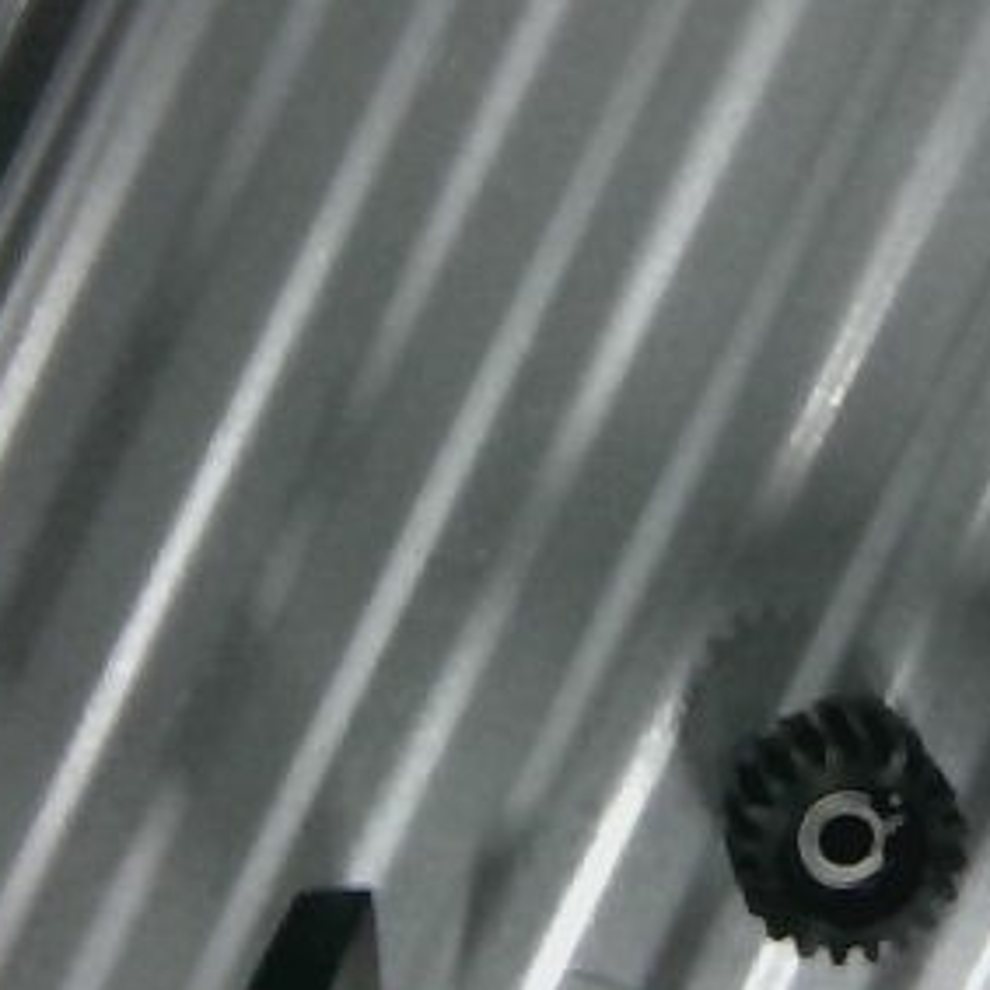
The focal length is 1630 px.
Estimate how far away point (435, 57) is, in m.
0.154
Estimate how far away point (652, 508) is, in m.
0.155
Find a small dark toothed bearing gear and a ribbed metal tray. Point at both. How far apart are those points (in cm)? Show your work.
Small dark toothed bearing gear: pixel (844, 827), depth ≈ 14.8 cm
Ribbed metal tray: pixel (603, 141), depth ≈ 15.4 cm
Gap in the image plane ≈ 6.7 cm
Depth gap = 15.4 - 14.8 = 0.6 cm
Distance = √(gap in the image plane² + depth gap²) = √(6.7² + 0.6²) = 6.7 cm
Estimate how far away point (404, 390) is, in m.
0.154
